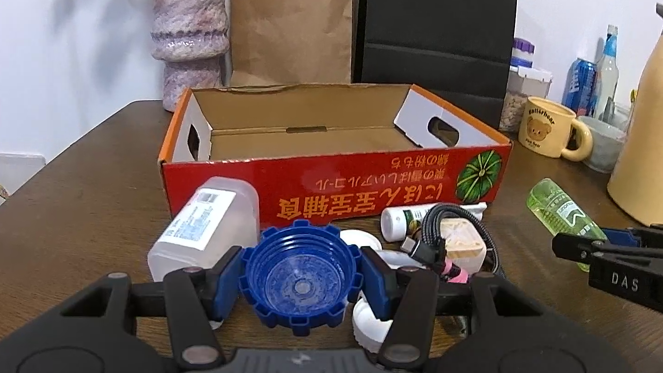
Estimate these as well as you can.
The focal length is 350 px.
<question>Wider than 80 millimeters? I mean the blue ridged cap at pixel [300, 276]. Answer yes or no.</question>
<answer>No</answer>
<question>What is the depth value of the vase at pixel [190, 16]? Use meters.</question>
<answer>From the viewpoint of this photo, the vase at pixel [190, 16] is 0.47 meters away.</answer>
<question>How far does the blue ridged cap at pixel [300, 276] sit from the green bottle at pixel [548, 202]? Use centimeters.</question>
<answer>As the crow flies, the green bottle at pixel [548, 202] to the blue ridged cap at pixel [300, 276] is 22 centimeters.</answer>
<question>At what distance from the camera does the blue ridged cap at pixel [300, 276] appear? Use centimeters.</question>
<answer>Along the camera's viewing axis, the blue ridged cap at pixel [300, 276] is 14 centimeters out.</answer>
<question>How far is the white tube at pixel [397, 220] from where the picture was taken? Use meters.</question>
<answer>The range from the camera to the white tube at pixel [397, 220] is 0.26 meters.</answer>
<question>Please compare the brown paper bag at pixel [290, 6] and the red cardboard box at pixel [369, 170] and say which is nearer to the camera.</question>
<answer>Depth-wise, of the brown paper bag at pixel [290, 6] and the red cardboard box at pixel [369, 170], the nearer is the red cardboard box.</answer>
